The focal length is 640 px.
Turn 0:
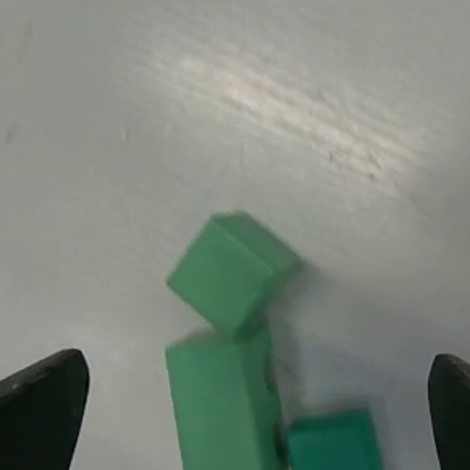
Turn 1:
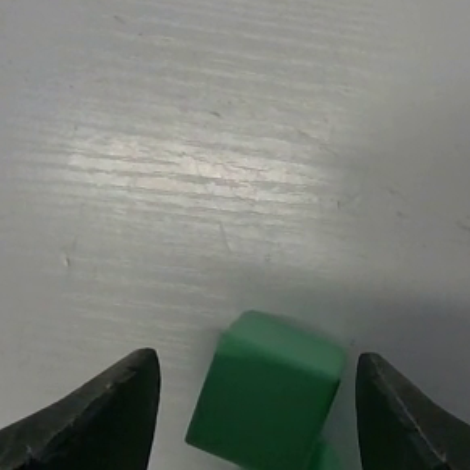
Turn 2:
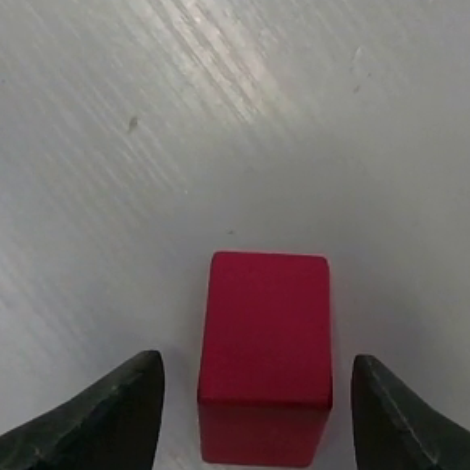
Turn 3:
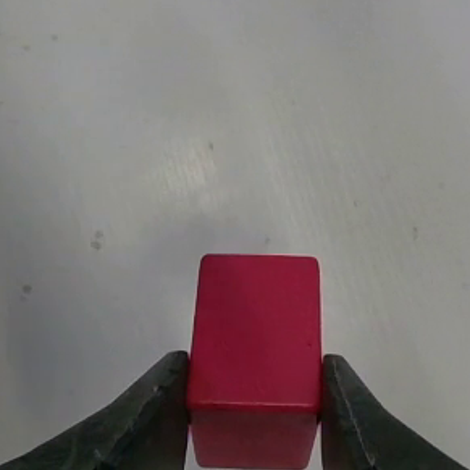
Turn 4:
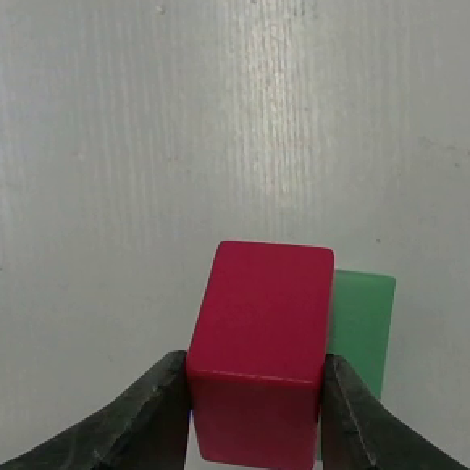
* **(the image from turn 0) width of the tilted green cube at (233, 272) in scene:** 3 centimetres
